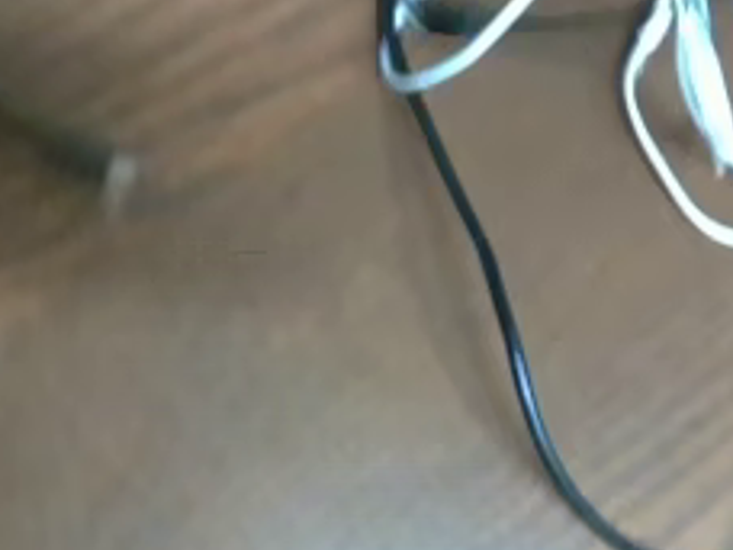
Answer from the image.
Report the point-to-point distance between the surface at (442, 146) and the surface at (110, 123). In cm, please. 10.8cm
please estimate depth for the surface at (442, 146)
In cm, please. 34.3cm
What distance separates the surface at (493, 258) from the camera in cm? 33.8cm
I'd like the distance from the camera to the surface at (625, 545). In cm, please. 32.5cm
